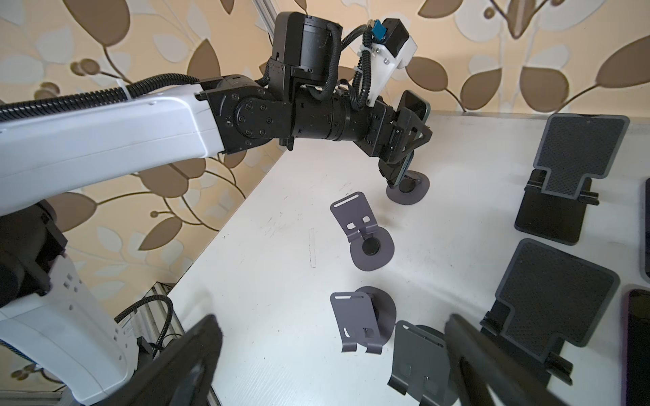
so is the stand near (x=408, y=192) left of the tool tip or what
no
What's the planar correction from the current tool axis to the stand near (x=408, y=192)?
It's 15.8 cm right and 11.4 cm down in the gripper's frame.
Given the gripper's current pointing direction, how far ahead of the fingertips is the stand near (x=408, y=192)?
Around 35.6 cm to go.
